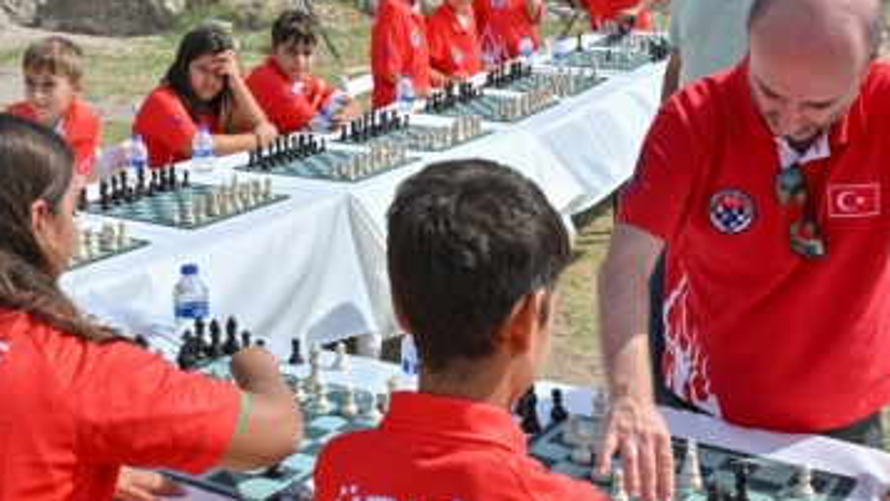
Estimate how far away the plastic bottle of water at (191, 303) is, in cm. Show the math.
Opposite edges: (191, 262), (191, 332)
True size: about 22.2 cm
Apparent size = 332 - 262 = 70 px
Focal length: about 1300 px
Depth = focal length * true size / apparent size = 1300 * 22.2 / 70 = 412.3 cm
